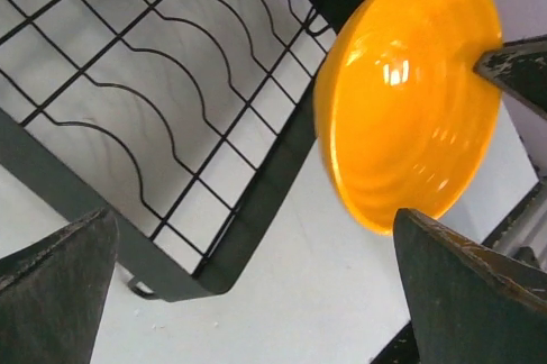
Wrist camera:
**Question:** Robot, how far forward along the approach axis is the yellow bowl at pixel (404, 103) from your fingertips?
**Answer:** About 96 mm.

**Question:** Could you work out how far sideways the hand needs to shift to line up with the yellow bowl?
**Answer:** 77 mm to the right.

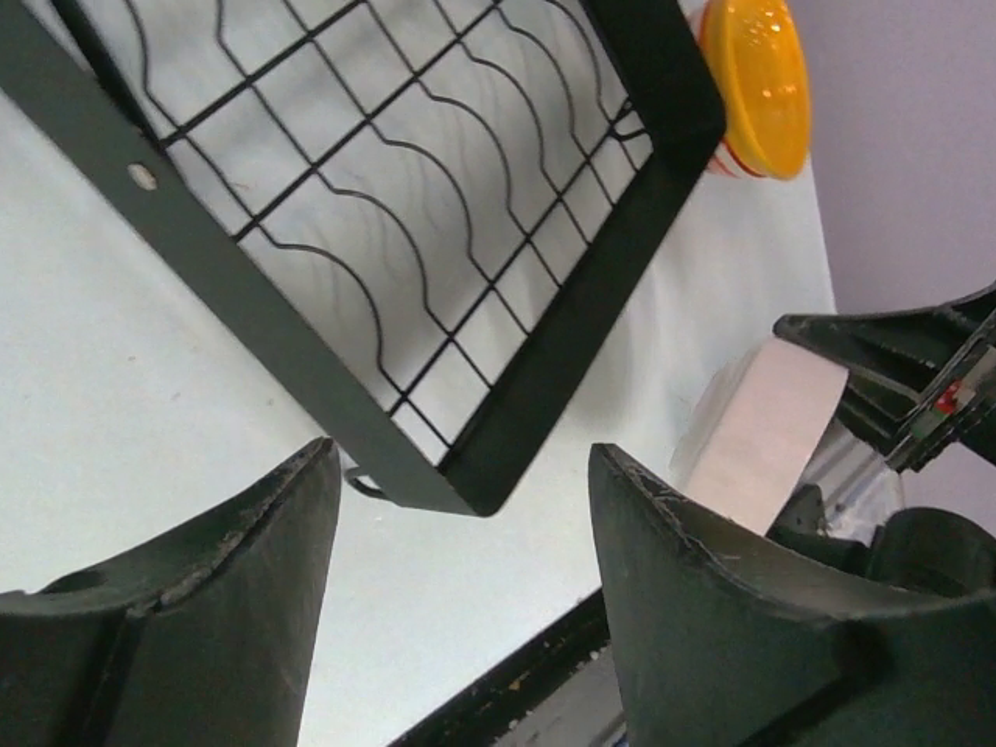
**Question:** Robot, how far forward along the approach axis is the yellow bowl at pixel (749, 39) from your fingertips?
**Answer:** About 329 mm.

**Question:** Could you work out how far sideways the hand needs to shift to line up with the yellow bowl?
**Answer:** 171 mm to the right.

